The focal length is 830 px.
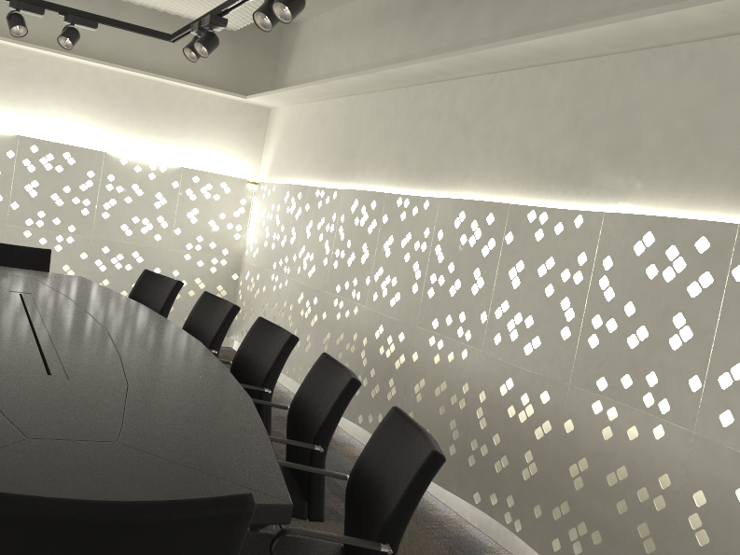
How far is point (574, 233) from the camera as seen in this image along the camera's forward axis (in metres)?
3.18

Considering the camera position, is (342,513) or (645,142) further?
(342,513)

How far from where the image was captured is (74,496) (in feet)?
4.66

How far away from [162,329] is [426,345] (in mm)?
1335

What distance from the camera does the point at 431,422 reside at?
12.7 ft

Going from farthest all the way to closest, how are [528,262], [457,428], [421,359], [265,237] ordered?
[265,237] → [421,359] → [457,428] → [528,262]

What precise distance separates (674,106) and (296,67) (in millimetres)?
4037

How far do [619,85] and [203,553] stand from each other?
251 cm

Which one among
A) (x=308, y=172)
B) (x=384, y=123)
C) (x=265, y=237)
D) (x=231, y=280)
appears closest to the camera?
(x=384, y=123)

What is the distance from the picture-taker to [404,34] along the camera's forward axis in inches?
191

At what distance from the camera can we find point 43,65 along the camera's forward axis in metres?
6.10

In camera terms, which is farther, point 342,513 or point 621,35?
point 342,513

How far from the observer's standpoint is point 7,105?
604 cm

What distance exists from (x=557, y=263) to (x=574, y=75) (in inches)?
31.4

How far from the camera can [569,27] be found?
119 inches

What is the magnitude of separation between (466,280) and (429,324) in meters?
0.36

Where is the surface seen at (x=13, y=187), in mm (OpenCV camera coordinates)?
(-2570, -651, 5991)

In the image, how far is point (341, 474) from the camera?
7.10ft

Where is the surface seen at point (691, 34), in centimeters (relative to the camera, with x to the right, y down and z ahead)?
(107, -81, 277)

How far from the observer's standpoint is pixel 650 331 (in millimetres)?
2755

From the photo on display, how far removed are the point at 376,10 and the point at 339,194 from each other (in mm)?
1176

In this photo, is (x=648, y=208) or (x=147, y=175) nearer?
(x=648, y=208)

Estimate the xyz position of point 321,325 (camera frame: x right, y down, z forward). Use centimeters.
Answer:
(-30, 30, 519)
